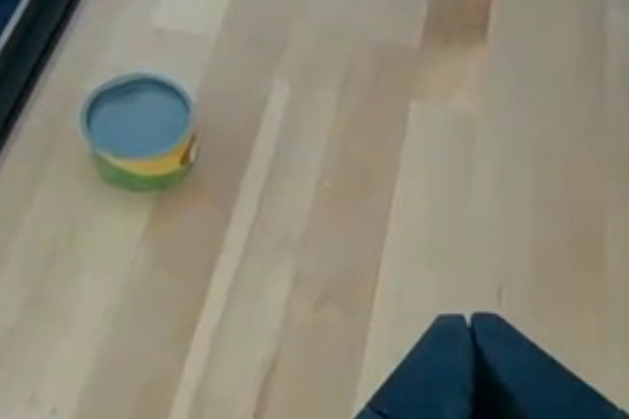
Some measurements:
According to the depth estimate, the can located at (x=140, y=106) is 44.7 cm from the camera.
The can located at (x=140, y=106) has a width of 6.4 cm.
